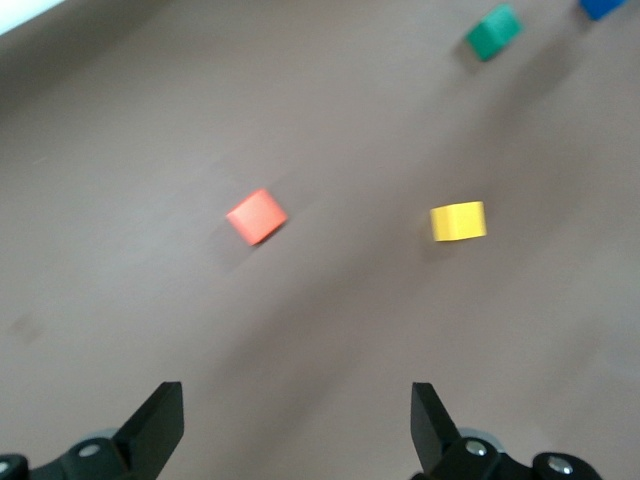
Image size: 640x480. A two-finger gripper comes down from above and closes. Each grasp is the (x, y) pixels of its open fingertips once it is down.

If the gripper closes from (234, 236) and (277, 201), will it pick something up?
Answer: Yes

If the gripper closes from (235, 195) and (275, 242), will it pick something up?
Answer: Yes

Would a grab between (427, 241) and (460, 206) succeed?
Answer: No

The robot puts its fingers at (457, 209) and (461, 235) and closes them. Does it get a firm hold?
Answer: No

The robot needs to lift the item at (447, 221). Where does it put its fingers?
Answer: [[442, 200], [472, 238]]

